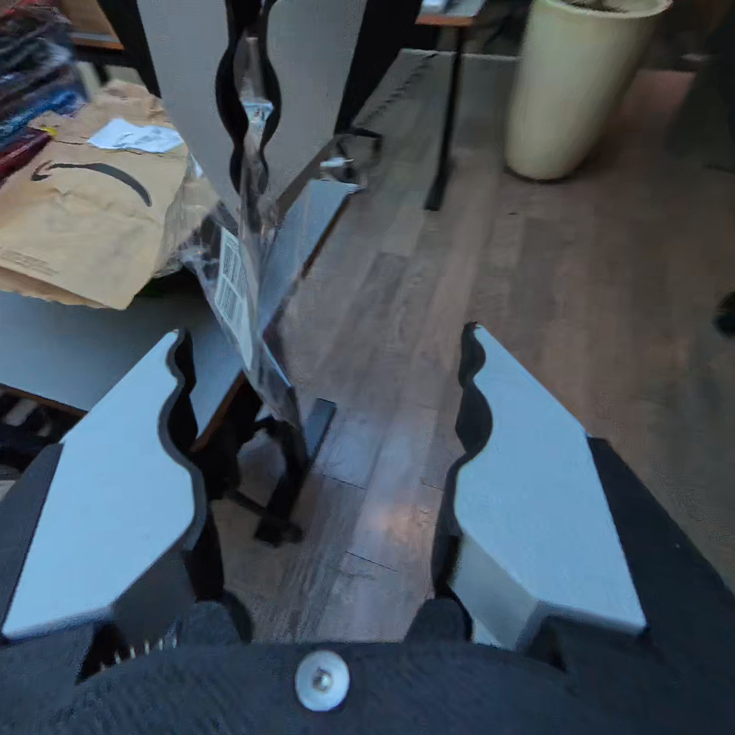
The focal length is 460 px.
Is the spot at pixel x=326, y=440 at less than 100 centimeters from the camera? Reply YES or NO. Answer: NO
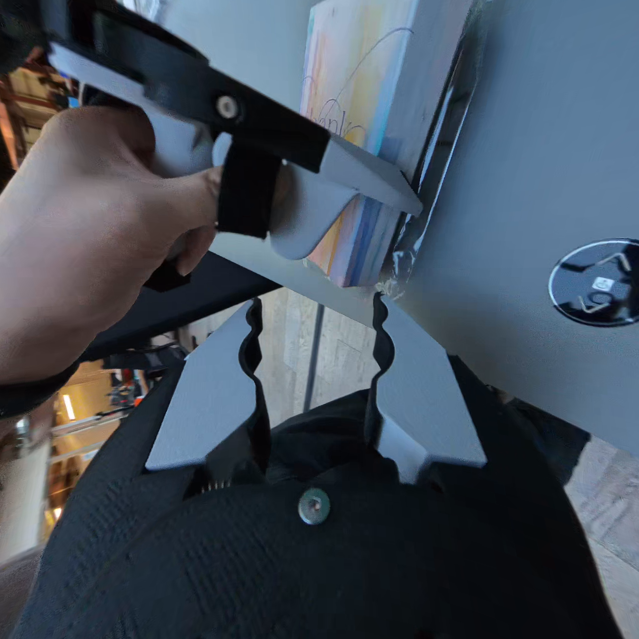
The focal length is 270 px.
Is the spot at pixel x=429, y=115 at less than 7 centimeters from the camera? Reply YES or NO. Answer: NO
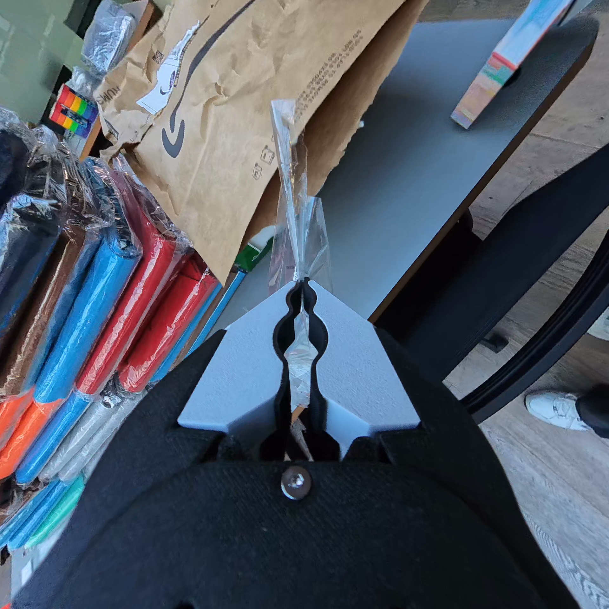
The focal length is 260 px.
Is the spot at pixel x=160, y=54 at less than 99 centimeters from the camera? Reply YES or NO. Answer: YES
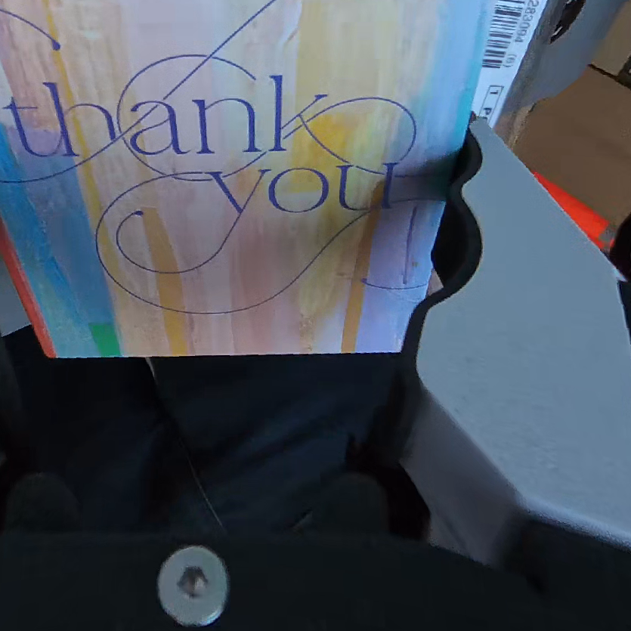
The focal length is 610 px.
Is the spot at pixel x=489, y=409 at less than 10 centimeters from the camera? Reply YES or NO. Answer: YES
